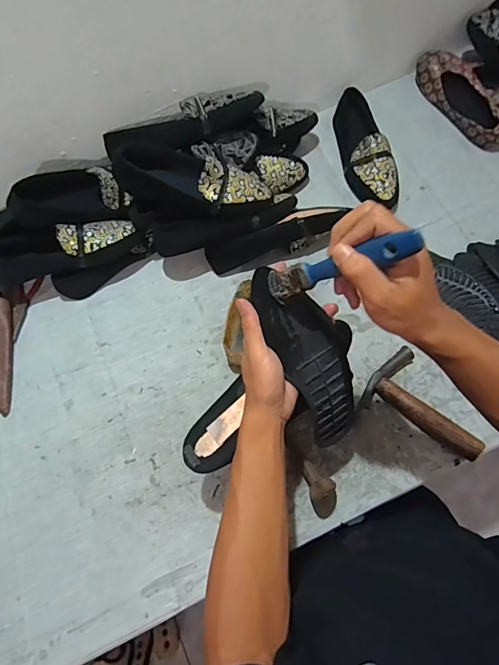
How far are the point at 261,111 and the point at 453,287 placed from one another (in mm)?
427

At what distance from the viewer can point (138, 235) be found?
27.47 inches

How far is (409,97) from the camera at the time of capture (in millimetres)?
821

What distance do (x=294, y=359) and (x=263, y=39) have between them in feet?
1.789

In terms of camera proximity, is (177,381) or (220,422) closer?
(220,422)

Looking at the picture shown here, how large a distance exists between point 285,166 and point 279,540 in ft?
1.974

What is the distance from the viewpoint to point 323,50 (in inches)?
28.61

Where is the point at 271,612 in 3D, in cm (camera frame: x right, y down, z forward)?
(1.8, 23.7, 34.6)

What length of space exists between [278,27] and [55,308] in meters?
0.575

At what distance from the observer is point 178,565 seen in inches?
22.05

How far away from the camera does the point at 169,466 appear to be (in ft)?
2.028

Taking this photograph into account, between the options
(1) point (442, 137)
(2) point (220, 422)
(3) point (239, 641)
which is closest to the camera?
(3) point (239, 641)

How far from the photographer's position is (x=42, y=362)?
69.6 cm

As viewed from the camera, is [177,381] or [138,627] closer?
[138,627]

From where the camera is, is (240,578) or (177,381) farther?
(177,381)

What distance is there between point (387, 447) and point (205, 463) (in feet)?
0.929

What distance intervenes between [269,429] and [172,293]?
15.43 inches

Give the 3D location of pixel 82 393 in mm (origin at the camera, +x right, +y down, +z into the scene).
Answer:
(-262, 97, 670)

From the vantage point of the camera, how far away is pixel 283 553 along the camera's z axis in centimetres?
37.4

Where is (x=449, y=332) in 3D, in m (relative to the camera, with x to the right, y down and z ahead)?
(0.166, 0.000, 0.345)

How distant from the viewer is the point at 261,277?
41.9cm

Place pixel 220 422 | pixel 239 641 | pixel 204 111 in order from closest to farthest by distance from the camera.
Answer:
1. pixel 239 641
2. pixel 220 422
3. pixel 204 111

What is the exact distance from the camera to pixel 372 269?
320 millimetres
